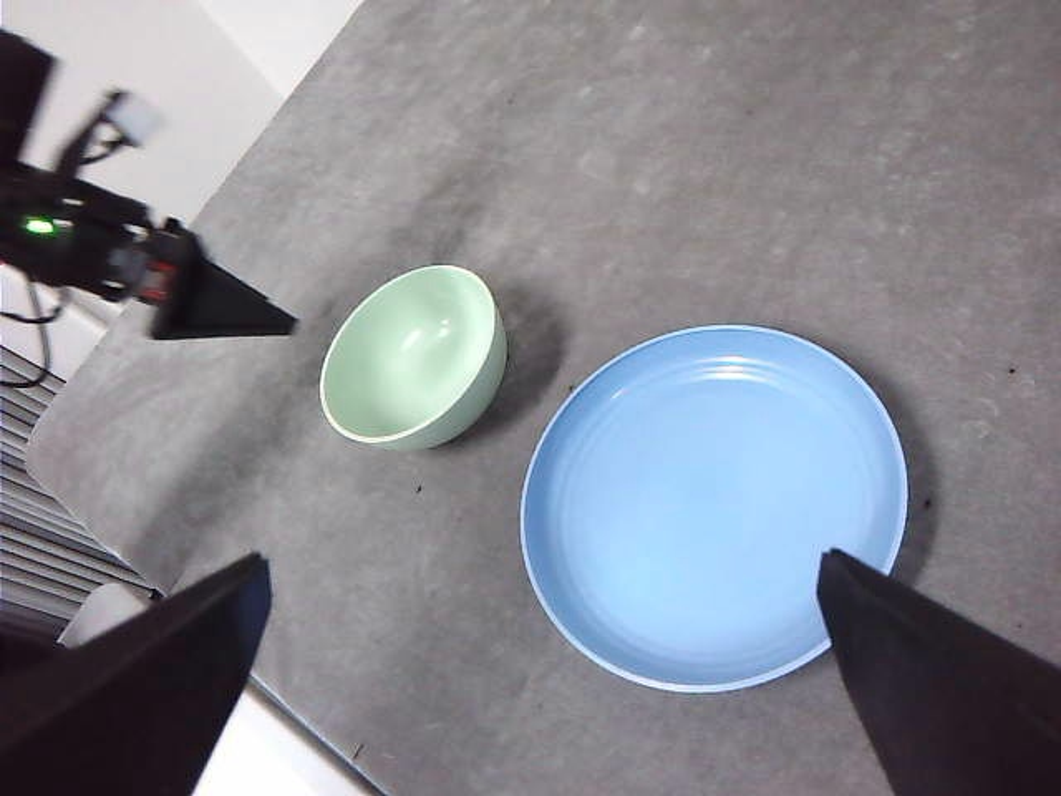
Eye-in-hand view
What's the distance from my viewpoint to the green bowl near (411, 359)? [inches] Approximately 22.0 in.
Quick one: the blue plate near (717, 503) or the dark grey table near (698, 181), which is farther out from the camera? I think the dark grey table.
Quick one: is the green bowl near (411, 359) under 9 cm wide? No
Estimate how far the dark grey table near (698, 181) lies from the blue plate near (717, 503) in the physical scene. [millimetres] The distance is about 239 mm.
